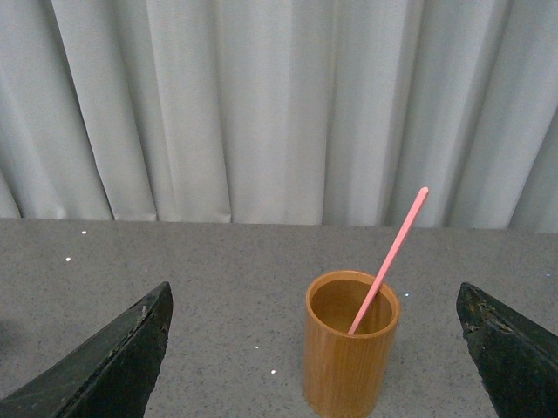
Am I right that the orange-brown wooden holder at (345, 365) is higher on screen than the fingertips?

No.

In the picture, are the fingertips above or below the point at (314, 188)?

Below.

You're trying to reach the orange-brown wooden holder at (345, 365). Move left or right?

Right.

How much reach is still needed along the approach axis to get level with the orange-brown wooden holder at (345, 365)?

11.5 cm.

